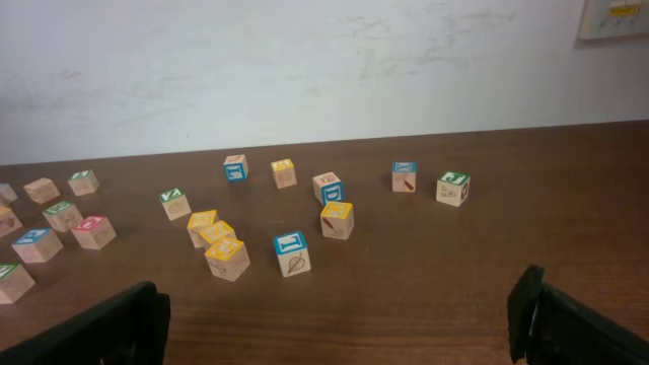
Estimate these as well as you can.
So is the block near (291, 249) left of the fingers, or right of them?
Answer:
Left
Is the cube near (226, 254) to the gripper's left or to its right?
Answer:
Left
How far ahead of your fingertips is the cube near (226, 254), counting only the way the gripper faces? [inches]
Answer:
7.9 inches
